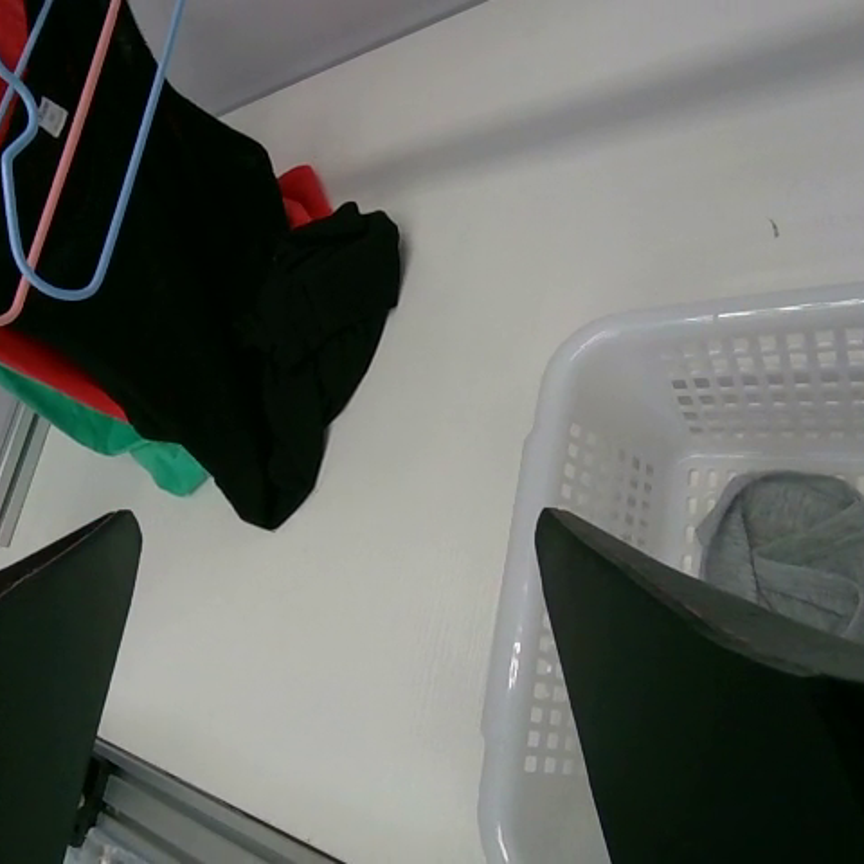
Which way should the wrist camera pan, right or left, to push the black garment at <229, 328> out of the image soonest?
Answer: right
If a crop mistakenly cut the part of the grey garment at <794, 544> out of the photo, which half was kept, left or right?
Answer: left
